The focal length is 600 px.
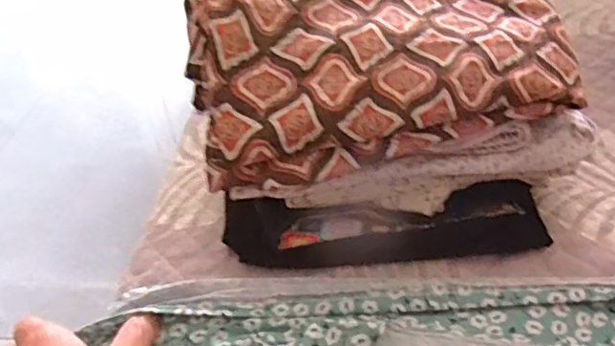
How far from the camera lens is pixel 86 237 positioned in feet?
3.504

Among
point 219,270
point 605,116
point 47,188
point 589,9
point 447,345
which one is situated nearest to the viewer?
point 447,345

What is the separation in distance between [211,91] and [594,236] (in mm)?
284

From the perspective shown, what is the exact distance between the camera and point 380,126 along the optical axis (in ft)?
1.185

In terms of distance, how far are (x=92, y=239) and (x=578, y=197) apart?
85.1 centimetres

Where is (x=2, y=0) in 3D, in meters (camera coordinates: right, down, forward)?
(-0.925, -0.526, 1.883)

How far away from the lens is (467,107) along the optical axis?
36.5cm

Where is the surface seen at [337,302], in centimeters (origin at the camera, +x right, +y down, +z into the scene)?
(2.0, 8.3, 38.4)

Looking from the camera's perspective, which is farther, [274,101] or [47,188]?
[47,188]

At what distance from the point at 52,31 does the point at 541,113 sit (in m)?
1.706

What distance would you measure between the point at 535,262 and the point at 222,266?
8.58 inches

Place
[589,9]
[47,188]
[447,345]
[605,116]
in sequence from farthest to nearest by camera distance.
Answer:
[47,188] → [589,9] → [605,116] → [447,345]

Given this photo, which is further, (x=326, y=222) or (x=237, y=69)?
(x=326, y=222)

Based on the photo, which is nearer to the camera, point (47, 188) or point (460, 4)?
point (460, 4)

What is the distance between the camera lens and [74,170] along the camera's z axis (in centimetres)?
122.2

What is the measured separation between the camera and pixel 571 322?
363mm

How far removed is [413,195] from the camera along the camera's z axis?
405mm

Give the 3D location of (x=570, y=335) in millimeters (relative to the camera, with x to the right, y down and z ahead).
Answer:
(162, 100, 357)

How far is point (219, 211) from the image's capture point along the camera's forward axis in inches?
18.26

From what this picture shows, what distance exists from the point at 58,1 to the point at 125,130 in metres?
0.834

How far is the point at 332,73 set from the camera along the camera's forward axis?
0.373 m

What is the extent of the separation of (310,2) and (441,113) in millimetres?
120

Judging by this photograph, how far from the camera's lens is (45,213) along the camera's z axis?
1139 millimetres
